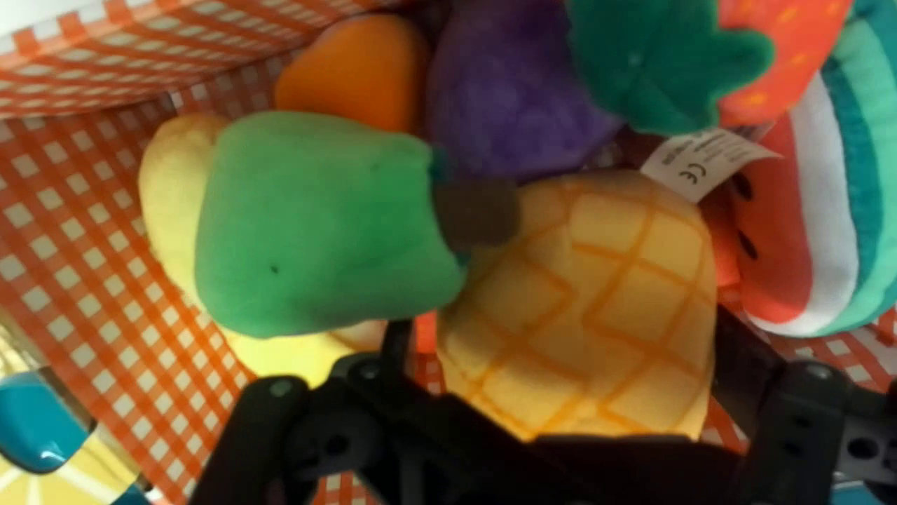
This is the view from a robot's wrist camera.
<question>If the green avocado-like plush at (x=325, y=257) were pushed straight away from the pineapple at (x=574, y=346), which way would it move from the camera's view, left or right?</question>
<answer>Left.</answer>
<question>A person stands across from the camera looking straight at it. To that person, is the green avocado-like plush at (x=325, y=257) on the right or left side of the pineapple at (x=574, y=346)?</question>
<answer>Right.</answer>
